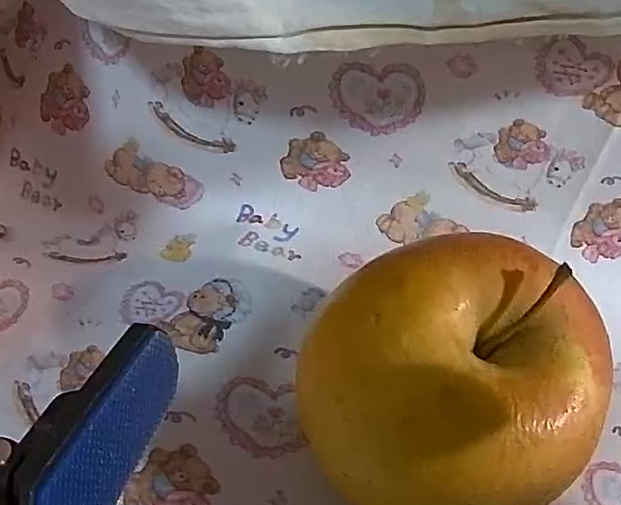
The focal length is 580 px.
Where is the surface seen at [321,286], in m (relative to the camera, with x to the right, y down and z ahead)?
(0.004, 0.014, 0.239)

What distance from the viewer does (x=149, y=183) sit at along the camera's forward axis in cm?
26.6

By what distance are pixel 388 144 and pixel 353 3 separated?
9.4cm

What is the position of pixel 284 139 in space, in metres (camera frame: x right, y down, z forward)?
(-0.011, -0.047, 0.238)

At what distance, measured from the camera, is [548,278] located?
147 mm

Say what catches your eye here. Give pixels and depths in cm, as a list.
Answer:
- large yellow apple [454,380]: 13.0 cm

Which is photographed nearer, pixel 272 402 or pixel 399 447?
pixel 399 447

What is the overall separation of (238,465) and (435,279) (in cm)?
9.3

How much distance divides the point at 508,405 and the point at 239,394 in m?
0.10

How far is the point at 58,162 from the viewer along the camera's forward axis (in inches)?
10.79

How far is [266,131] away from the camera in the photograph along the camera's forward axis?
0.777 ft

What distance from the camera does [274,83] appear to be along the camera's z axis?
22.1 cm

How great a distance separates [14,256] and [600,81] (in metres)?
0.26

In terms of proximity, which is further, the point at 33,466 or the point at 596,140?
the point at 596,140

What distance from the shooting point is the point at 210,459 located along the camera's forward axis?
18.3 cm

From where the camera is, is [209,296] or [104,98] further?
[104,98]

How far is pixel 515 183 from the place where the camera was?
9.07 inches

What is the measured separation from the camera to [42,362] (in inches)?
8.23
